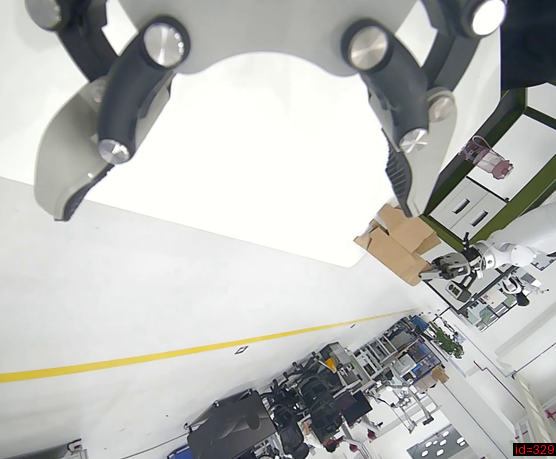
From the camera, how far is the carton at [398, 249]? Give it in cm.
About 72.2 cm
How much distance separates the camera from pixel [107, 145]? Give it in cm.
About 6.8 cm
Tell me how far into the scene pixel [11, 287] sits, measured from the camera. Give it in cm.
About 88.3 cm
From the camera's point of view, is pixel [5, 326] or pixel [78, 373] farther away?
Pixel [78, 373]
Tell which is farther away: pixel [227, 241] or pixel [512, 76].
Pixel [227, 241]
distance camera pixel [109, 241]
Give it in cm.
About 101.9 cm
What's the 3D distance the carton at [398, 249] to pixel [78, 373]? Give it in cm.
About 187.8 cm
